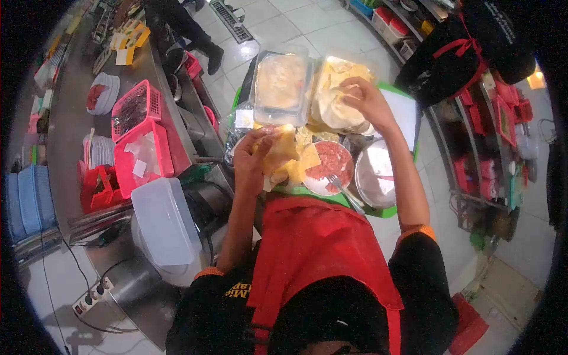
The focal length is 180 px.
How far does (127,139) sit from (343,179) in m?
0.864

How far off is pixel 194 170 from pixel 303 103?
756mm

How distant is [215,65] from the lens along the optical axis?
132.8cm

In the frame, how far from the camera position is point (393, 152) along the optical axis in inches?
12.87

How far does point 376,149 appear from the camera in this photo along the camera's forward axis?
0.567m

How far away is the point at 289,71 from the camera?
502 millimetres

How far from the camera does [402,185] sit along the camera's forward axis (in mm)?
325

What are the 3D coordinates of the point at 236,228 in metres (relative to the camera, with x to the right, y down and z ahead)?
(-0.097, 0.088, 0.351)

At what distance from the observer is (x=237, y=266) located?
1.212 ft

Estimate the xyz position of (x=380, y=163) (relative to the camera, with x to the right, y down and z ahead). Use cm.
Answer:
(34.3, -7.6, 58.2)

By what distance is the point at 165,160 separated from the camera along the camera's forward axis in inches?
20.97

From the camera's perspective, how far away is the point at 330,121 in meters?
0.380

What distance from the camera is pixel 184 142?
61.6 cm

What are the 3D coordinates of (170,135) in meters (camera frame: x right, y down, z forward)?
(-0.447, -0.193, 0.587)

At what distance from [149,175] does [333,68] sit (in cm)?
79.8

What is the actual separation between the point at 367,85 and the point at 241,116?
415 mm

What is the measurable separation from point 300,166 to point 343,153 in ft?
0.472
